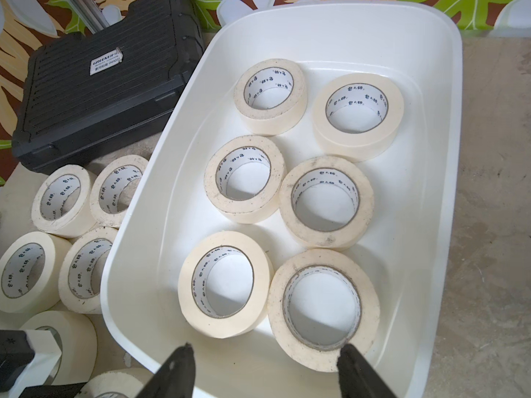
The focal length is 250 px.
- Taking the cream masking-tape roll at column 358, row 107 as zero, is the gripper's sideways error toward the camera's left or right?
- left
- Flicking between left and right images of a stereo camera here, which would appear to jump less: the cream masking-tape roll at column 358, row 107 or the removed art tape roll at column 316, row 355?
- the cream masking-tape roll
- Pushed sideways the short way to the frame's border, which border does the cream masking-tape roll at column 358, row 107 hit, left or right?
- right
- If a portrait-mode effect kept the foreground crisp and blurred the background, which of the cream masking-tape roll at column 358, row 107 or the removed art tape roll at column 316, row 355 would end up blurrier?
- the cream masking-tape roll
